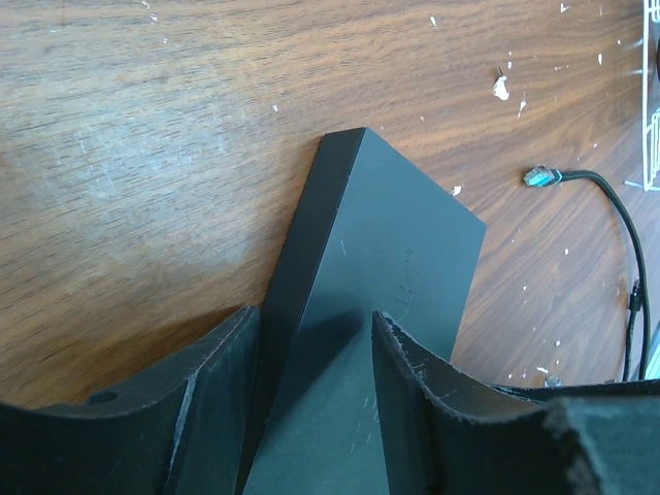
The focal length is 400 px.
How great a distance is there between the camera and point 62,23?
10.6cm

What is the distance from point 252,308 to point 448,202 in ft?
0.319

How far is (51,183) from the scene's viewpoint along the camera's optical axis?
0.108m

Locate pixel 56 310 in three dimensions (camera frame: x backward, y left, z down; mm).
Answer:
(-112, 79, 17)

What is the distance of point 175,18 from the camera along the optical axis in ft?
0.408

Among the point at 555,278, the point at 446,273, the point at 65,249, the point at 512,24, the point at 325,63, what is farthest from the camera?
the point at 555,278

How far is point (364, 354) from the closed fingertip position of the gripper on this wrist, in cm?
2.6

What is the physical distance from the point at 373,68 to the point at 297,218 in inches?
3.17

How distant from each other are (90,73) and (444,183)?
6.81 inches

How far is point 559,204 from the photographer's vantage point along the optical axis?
33.3 centimetres

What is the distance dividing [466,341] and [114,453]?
23.8cm

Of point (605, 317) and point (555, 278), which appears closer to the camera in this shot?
point (555, 278)

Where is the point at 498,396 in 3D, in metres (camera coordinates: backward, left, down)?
(-0.073, -0.030, 0.027)

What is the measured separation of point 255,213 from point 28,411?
11.4cm

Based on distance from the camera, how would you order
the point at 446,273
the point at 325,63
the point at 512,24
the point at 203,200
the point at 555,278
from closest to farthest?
the point at 203,200
the point at 325,63
the point at 446,273
the point at 512,24
the point at 555,278

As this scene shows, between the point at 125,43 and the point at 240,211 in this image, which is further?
the point at 240,211

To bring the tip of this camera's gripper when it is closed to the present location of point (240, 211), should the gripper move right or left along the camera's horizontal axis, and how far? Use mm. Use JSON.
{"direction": "left", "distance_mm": 26}

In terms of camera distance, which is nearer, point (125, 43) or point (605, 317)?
point (125, 43)

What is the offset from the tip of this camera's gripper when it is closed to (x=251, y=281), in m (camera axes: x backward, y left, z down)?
(-0.003, 0.024, -0.013)

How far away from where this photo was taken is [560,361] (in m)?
0.372

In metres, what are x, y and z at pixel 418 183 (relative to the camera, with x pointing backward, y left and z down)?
(-0.165, -0.033, -0.028)

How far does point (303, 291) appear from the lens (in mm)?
137

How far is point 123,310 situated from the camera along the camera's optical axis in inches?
4.84

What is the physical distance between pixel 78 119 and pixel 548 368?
1.255 feet

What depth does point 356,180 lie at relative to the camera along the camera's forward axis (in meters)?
0.144

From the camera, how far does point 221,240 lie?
14.2 centimetres

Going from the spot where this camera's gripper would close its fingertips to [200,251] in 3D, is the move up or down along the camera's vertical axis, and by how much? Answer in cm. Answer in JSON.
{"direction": "up", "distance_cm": 2.4}
